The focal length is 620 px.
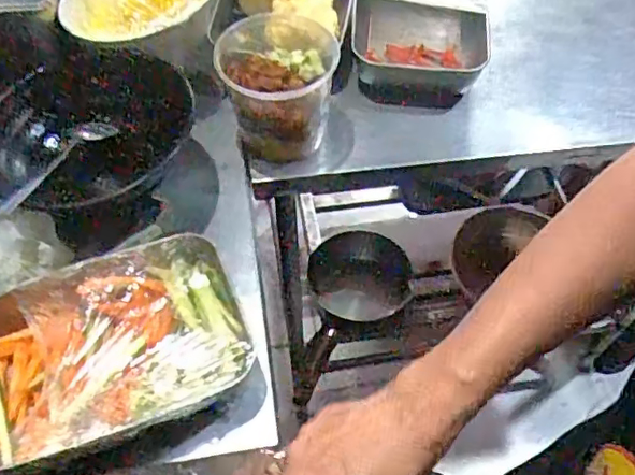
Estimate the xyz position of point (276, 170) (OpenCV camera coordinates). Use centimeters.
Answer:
(-4.3, -7.1, 66.0)

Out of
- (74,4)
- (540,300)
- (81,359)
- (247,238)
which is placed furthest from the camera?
(74,4)

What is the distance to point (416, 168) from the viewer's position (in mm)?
673

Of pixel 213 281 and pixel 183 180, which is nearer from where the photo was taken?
pixel 213 281

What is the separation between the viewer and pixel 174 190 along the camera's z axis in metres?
0.618

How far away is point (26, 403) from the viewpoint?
0.498 meters

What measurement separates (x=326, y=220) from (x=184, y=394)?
102.0cm

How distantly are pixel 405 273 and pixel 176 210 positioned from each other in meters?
0.709

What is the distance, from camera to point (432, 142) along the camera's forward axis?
0.671m

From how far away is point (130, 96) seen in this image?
0.628 meters

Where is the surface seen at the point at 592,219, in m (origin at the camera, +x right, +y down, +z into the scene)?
(0.162, -0.010, 0.368)

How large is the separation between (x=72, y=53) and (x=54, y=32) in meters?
0.026

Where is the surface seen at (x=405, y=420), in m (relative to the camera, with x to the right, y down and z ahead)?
(0.050, 0.104, 0.350)

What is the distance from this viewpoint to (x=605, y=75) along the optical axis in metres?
0.738

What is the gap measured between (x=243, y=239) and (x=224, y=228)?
0.89 inches

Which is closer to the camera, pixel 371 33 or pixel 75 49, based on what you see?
pixel 75 49

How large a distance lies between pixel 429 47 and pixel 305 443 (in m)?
0.525

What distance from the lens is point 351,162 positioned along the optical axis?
26.01 inches

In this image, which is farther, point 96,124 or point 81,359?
point 96,124

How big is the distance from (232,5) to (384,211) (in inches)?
31.39

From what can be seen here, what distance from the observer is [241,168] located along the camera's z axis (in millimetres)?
655

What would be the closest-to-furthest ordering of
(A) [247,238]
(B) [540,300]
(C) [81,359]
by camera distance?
1. (B) [540,300]
2. (C) [81,359]
3. (A) [247,238]

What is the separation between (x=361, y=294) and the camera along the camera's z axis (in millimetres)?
1183
